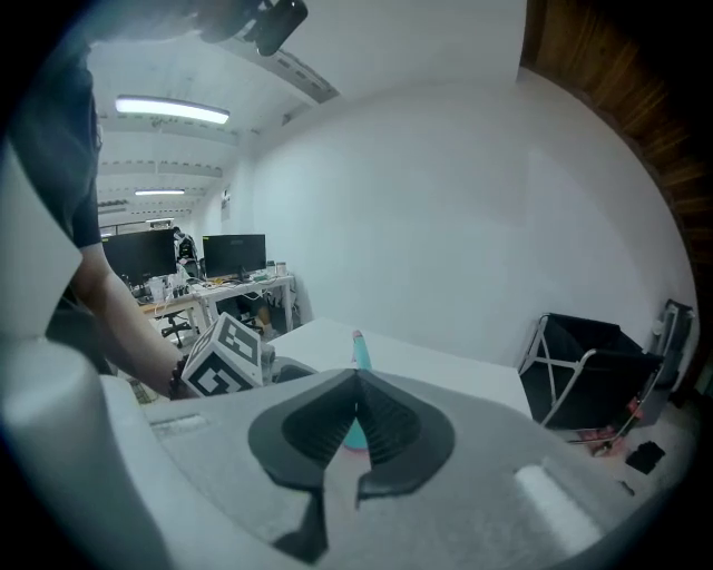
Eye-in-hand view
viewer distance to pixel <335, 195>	141.9 cm
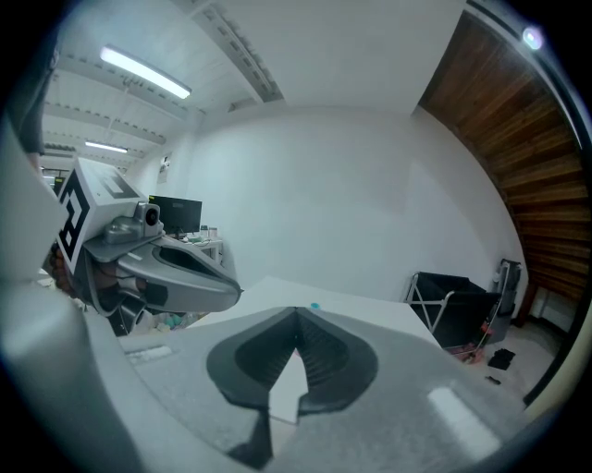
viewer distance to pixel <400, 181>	113.6 cm
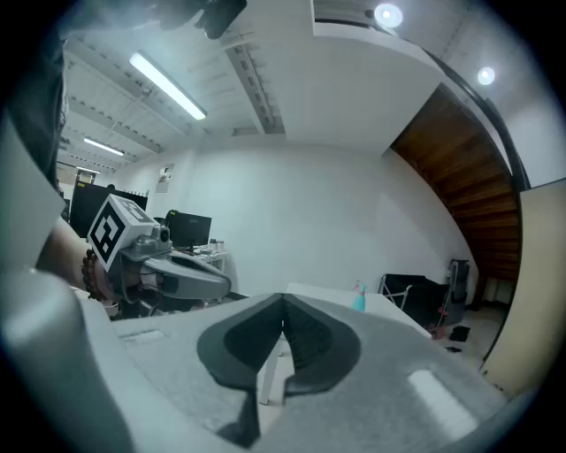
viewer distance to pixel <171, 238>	108.6 cm
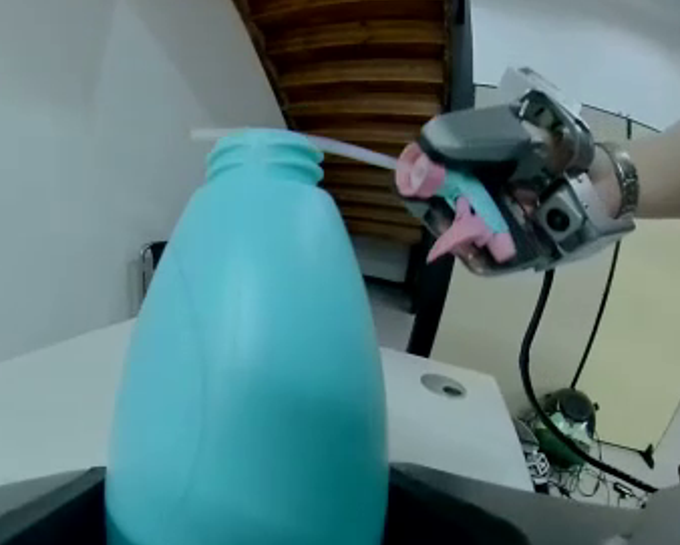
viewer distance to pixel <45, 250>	74.1 cm
